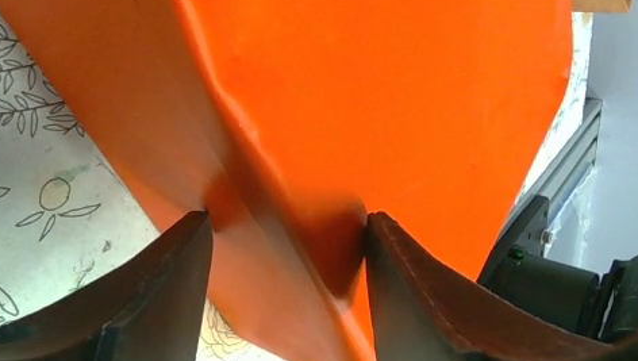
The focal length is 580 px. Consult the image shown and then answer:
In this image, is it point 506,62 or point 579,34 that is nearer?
point 506,62

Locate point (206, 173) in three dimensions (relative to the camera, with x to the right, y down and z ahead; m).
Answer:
(-0.023, -0.001, 0.119)

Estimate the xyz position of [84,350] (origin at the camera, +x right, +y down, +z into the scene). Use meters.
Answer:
(-0.027, 0.019, 0.065)

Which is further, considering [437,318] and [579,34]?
[579,34]

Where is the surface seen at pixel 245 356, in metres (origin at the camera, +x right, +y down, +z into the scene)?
(-0.028, 0.065, 0.219)

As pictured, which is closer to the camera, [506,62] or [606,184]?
[506,62]

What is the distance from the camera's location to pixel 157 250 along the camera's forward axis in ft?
0.37

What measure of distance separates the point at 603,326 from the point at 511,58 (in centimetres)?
25.4

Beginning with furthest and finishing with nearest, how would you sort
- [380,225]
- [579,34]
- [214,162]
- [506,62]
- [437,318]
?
[579,34], [506,62], [380,225], [214,162], [437,318]

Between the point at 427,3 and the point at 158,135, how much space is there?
75mm

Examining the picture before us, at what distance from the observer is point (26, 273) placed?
5.46 inches

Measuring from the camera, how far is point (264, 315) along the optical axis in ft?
0.55

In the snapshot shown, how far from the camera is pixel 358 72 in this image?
12.7cm

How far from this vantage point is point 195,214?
0.14 m

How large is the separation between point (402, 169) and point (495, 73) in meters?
0.06

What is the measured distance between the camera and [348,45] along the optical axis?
121mm

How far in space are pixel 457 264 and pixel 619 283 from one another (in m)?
0.26

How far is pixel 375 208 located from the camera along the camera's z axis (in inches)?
5.60

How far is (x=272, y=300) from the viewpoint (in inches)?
6.06

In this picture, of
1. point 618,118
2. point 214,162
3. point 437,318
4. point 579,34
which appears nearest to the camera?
point 437,318

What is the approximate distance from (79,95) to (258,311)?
7.9cm

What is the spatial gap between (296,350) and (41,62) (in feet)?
0.34

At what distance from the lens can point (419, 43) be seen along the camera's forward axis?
146 millimetres
